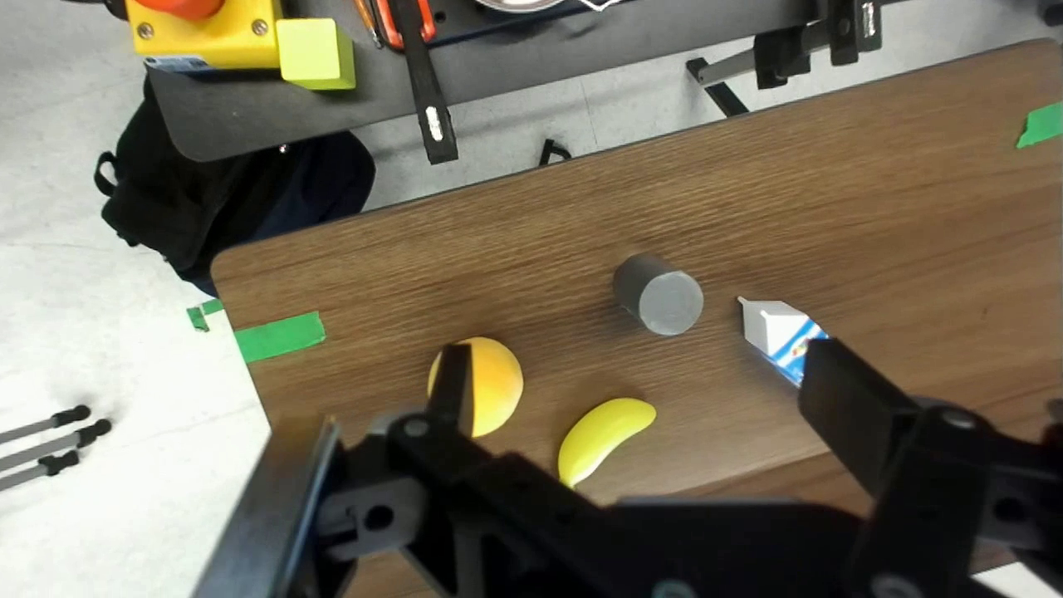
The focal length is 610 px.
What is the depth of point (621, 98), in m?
1.151
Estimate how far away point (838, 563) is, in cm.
8.3
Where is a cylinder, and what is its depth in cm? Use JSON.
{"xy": [661, 295], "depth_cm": 39.7}
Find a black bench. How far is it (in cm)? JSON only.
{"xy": [541, 59], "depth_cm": 39.7}
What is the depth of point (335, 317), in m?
0.437
